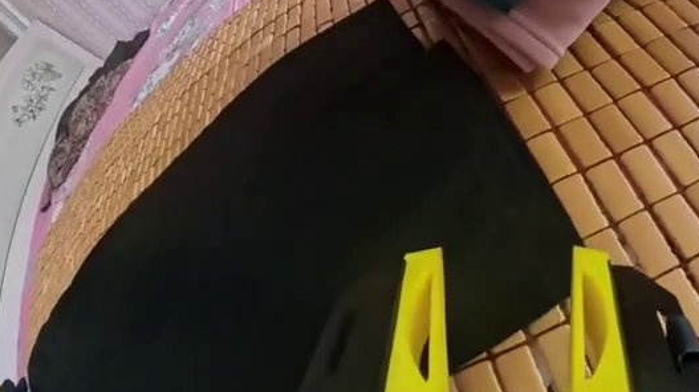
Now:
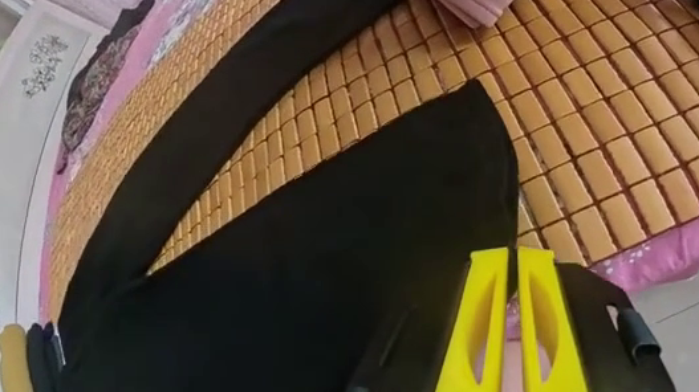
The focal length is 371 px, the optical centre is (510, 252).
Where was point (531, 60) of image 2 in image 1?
[605, 117]
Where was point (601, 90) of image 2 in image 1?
out of view
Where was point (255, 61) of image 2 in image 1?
[240, 107]
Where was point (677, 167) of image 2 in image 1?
out of view
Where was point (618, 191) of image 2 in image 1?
out of view
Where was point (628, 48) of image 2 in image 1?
out of view
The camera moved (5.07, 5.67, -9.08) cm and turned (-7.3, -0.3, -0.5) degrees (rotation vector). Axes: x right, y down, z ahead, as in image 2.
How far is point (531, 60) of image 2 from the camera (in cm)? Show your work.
Same point in image 1: (605, 117)
Lens distortion: too large to triangulate
Depth by eye ≈ 32.6 cm
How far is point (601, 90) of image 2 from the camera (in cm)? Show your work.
Same point in image 1: out of view, so can't triangulate
Depth by eye ≈ 30.3 cm
